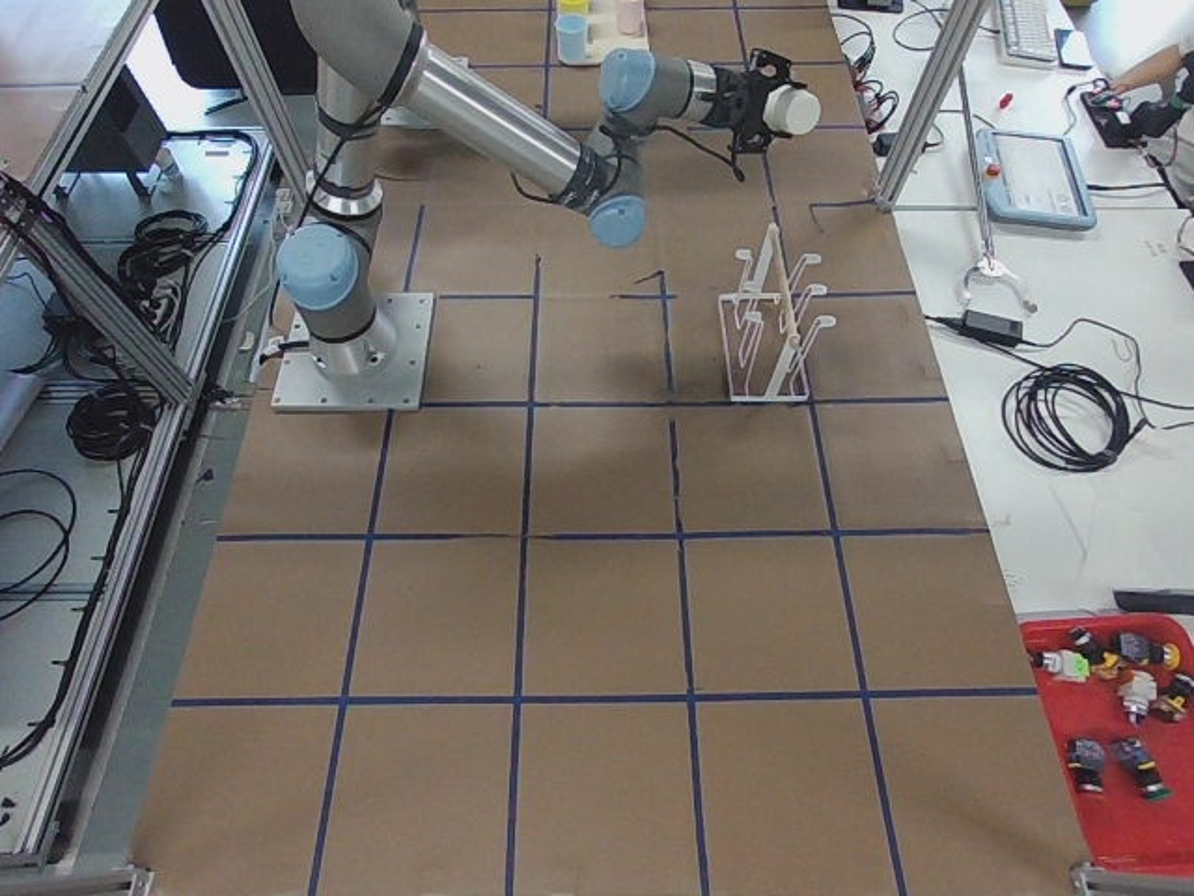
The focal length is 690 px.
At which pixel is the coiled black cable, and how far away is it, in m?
(1058, 417), 1.215 m
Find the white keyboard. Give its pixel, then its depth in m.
(1030, 38), 1.763 m
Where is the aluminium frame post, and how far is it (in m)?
(954, 40), 1.105 m
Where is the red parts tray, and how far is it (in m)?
(1103, 680), 1.008 m
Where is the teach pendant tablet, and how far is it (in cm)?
(1028, 178), 152.1 cm
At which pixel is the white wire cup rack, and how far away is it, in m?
(762, 331), 1.081 m
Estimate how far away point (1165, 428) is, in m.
1.218
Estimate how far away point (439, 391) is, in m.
1.196
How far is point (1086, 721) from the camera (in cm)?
98.3
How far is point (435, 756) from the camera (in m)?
0.910
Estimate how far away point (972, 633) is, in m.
0.980
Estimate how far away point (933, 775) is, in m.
0.892
